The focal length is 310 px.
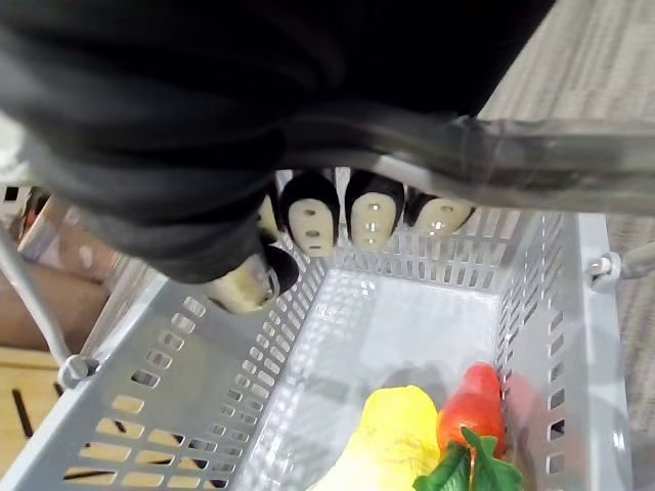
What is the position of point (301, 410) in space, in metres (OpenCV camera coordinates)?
(-0.020, 0.159, 0.320)

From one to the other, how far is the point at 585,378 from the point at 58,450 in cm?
23.0

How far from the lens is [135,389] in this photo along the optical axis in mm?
181

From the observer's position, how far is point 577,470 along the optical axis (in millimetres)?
117

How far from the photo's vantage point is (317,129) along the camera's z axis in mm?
62

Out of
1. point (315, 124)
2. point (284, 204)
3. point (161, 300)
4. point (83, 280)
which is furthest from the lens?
point (83, 280)

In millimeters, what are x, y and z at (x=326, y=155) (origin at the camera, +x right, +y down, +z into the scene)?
(1, -22, 66)

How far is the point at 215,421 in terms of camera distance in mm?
248

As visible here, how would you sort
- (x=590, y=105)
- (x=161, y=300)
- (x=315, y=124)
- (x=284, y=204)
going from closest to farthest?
(x=315, y=124), (x=284, y=204), (x=161, y=300), (x=590, y=105)

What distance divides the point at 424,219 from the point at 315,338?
295 millimetres

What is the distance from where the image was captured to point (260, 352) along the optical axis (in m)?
0.29

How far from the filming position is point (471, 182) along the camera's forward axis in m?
0.06

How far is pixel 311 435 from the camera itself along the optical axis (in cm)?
31.5

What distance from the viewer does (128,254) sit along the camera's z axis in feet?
0.20

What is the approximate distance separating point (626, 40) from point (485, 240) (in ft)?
2.34

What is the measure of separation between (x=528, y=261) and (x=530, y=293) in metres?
0.03

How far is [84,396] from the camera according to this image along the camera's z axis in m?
0.15

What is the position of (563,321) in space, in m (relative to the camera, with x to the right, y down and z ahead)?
(0.117, 0.031, 0.148)

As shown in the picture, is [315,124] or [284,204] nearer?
[315,124]

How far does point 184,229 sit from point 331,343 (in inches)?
12.72

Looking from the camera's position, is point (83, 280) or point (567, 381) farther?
point (83, 280)

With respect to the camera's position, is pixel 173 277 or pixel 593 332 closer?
pixel 173 277

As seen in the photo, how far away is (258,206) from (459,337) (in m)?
0.32
